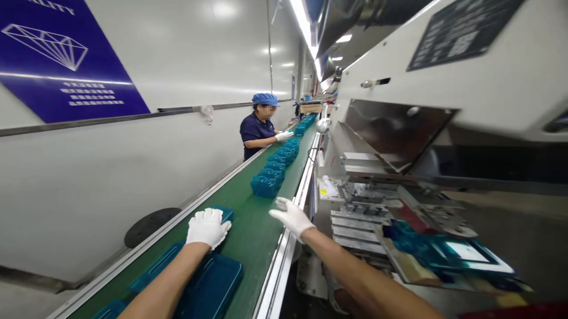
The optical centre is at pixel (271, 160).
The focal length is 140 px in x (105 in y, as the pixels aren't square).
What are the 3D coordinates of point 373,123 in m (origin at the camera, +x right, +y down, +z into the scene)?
(0.257, -0.124, 0.347)

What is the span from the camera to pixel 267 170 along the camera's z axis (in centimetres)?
61.5

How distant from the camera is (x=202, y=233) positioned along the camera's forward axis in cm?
37.2

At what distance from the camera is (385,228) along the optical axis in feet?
1.073

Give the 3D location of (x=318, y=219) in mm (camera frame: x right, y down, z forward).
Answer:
(200, 335, 587)

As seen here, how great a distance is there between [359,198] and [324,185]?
5.10 inches

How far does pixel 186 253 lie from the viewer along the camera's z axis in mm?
296

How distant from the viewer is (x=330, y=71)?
1791 millimetres

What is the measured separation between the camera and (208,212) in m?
0.465

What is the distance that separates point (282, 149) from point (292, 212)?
1.862 ft

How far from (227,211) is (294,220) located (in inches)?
10.41

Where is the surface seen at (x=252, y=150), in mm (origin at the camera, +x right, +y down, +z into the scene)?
(-193, -136, 1384)

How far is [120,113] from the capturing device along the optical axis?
3.030ft

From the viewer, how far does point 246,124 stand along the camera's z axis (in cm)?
117.0

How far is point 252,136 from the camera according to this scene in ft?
3.862

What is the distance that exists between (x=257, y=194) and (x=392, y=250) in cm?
44.8
